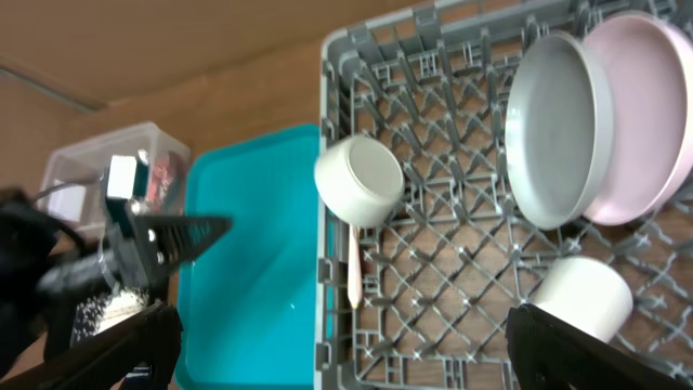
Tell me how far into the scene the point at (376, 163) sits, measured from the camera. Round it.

Looks like 43 cm.

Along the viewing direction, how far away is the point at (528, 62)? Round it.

37 cm.

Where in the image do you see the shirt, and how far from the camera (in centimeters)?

I can't spot any shirt.

